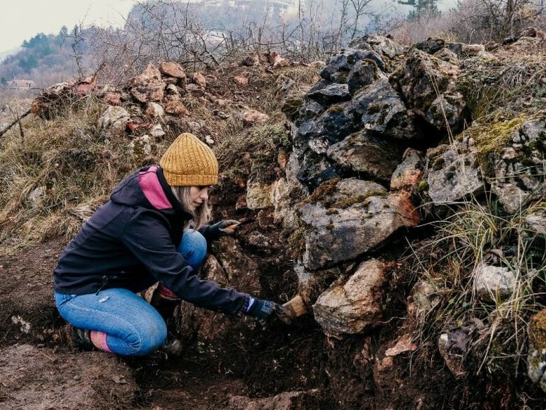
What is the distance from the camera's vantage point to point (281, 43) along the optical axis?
7.80 metres

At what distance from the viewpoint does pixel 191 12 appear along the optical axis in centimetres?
978

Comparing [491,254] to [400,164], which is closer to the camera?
[491,254]

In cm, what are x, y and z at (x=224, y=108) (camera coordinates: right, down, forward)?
(-64, -126, 581)

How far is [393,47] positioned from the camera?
4095mm

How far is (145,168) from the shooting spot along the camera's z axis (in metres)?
2.67

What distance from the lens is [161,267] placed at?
2.44 metres

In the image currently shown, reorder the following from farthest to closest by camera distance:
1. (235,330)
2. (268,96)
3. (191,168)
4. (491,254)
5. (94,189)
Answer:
(268,96)
(94,189)
(235,330)
(191,168)
(491,254)

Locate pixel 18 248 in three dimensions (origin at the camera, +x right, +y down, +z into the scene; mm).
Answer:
(-2468, 424, 4292)

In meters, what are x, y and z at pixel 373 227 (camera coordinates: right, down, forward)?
(0.54, 0.12, 2.39)

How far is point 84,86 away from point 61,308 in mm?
4373

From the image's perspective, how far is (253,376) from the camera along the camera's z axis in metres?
2.67

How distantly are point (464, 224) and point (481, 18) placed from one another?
653 cm

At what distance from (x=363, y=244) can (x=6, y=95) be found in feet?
105

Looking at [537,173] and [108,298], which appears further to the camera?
[108,298]

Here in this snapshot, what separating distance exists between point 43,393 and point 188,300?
85cm

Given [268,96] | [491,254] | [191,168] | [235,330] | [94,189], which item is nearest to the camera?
[491,254]

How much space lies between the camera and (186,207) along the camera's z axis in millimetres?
2555

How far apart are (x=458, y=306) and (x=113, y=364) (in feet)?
6.20

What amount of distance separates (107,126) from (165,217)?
337 centimetres

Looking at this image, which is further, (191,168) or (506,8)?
(506,8)

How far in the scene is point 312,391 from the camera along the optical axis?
235 cm

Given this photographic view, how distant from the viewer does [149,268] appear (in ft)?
8.11
